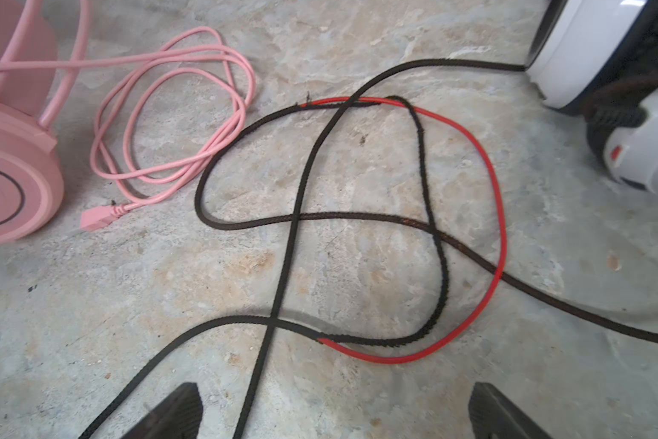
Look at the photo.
1. would sliding the gripper to the right take it further from the white-and-black headphones seen at 647,93? (Y/N)
N.
2. Imagine someone sliding the white-and-black headphones seen at 647,93 over to the pink plug seen at 93,217. Right or left, in the image?
left
3. Imagine the robot picked up the white-and-black headphones seen at 647,93 and placed it at the pink plug seen at 93,217. Would it have moved the object closer to the camera or farther from the camera?
farther
4. Taking the white-and-black headphones seen at 647,93 as the starting point, is the pink plug seen at 93,217 up or down in the frame?
down
